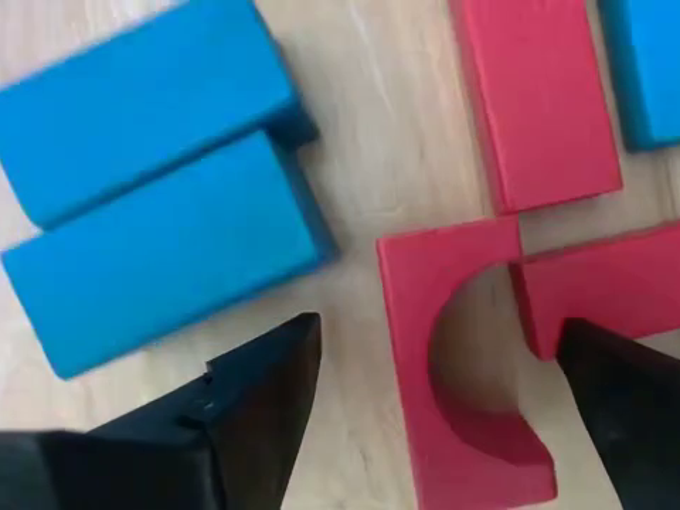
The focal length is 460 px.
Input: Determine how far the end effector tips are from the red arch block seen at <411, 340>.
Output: 21 millimeters.
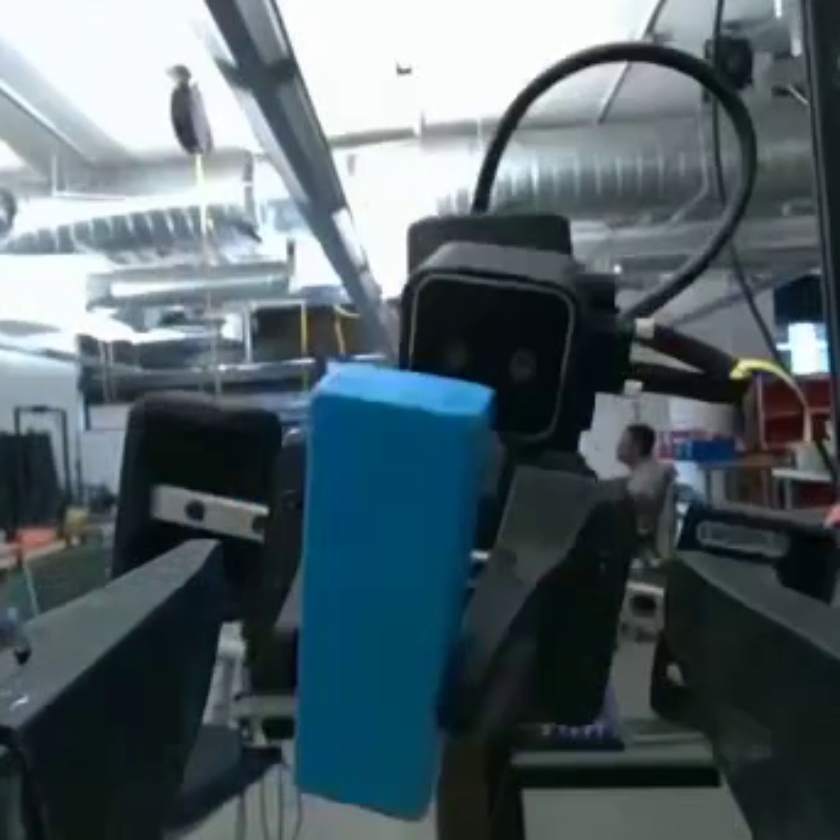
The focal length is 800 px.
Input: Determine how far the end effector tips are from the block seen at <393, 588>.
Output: 13 millimeters.
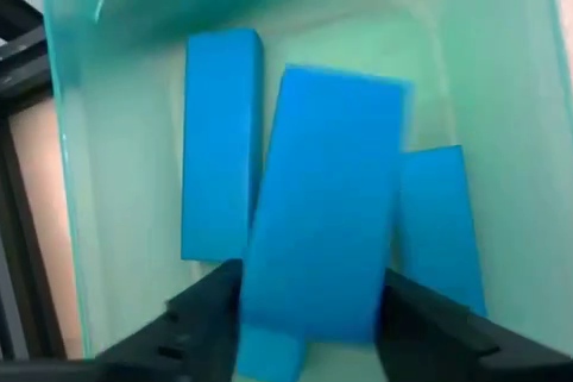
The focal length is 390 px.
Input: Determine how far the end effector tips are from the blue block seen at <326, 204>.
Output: 35 millimeters.
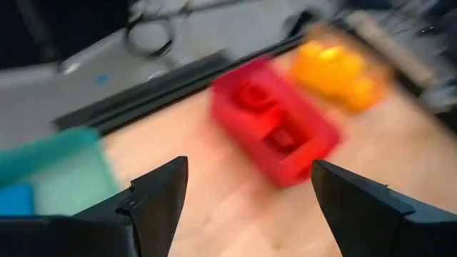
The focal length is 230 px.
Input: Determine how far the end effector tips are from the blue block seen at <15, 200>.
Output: 269 millimeters.
